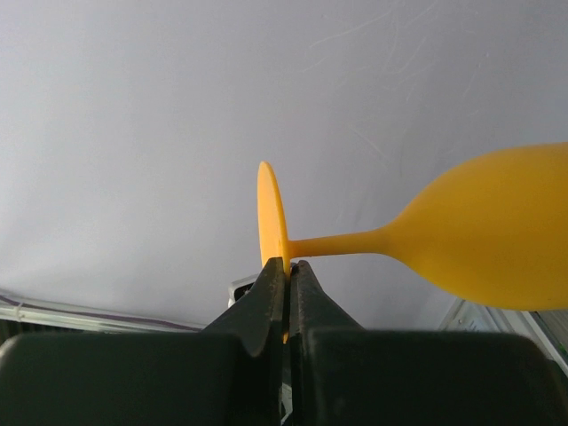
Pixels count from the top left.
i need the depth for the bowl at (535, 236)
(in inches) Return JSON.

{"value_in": 5.8}

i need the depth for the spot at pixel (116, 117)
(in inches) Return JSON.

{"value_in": 21.2}

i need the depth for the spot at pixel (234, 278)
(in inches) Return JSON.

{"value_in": 27.7}

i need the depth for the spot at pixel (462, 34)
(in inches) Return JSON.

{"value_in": 19.0}

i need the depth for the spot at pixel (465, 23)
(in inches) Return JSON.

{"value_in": 18.8}

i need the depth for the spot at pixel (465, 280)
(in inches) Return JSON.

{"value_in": 6.2}

